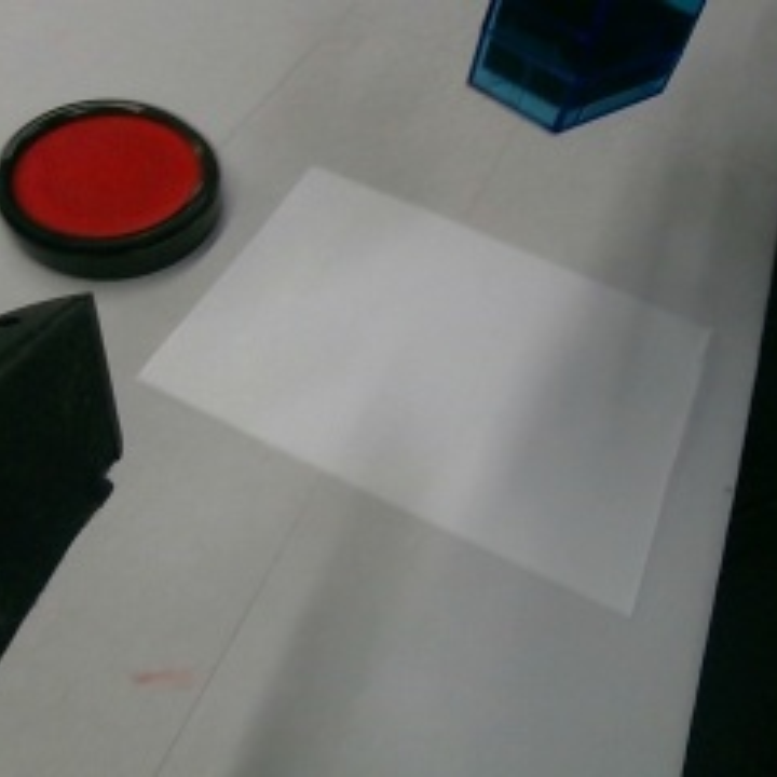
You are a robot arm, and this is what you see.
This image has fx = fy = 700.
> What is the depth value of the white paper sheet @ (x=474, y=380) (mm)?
About 210mm from the camera.
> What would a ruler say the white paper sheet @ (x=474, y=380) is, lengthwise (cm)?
Maybe 14.7cm.
